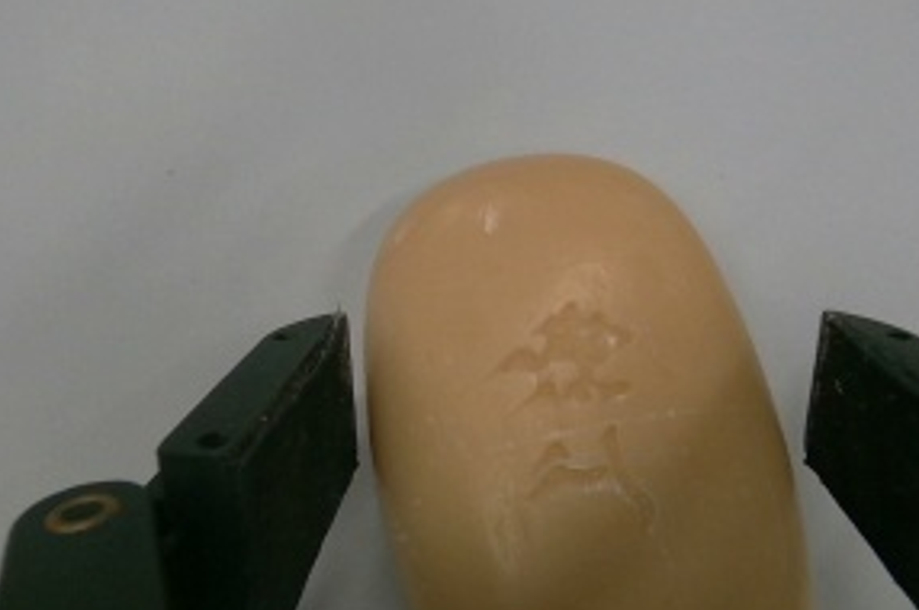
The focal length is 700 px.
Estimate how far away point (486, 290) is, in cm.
8.4
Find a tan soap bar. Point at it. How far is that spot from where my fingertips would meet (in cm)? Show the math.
Where the fingertips would meet: at (570, 364), depth: about 11.4 cm
Tan soap bar: at (583, 463), depth: about 7.6 cm
Forward = object depth - fingertip depth = 7.6 - 11.4 = -3.8 cm
Right of the fingertips: about -0.2 cm
Down from the fingertips: about 0.8 cm
Distance = sqrt(forward^2 + right^2 + down^2) = sqrt((-3.8)^2 + (-0.2)^2 + 0.8^2) = 3.9 cm
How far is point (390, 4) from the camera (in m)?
0.144
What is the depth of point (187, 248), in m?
0.125
